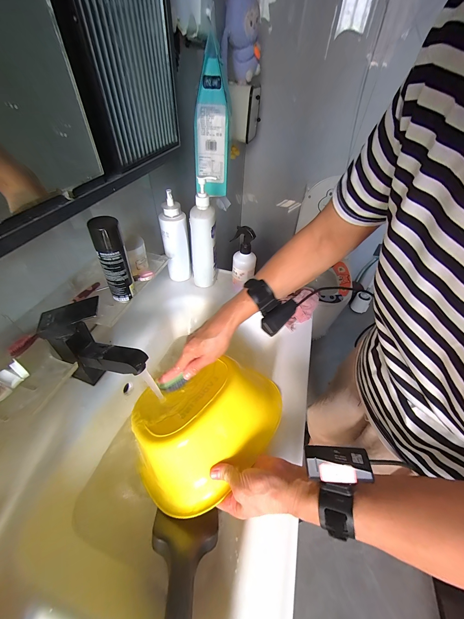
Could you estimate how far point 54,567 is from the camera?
0.298 m

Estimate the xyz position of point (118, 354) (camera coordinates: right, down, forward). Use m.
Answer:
(-0.176, 0.070, 0.368)

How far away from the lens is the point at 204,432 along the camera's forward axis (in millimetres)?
346

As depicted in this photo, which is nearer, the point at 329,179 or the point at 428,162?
the point at 428,162

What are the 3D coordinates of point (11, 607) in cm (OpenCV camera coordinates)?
(-24.1, 32.6, 26.0)

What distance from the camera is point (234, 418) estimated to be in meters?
0.365

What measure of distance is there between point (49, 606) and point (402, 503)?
0.407 meters

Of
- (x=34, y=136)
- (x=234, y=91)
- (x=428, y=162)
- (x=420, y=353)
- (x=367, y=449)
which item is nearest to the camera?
(x=428, y=162)

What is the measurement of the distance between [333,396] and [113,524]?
0.492m

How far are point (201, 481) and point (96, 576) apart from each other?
0.545ft

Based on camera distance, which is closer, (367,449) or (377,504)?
(377,504)

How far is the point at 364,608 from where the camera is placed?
2.517ft

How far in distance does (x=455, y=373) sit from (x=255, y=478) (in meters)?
0.250

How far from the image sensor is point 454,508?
0.738ft

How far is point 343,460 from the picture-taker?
0.266 meters

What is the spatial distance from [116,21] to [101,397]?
55.5 cm

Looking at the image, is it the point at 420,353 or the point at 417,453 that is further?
the point at 417,453

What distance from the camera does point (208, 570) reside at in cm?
33.0

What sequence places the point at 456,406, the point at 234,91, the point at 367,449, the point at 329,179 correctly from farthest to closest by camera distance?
1. the point at 329,179
2. the point at 234,91
3. the point at 367,449
4. the point at 456,406

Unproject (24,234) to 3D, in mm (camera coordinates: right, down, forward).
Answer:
(-210, -75, 239)

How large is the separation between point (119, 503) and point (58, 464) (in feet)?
0.377

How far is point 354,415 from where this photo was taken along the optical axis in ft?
1.636

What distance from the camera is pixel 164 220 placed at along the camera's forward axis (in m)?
0.539
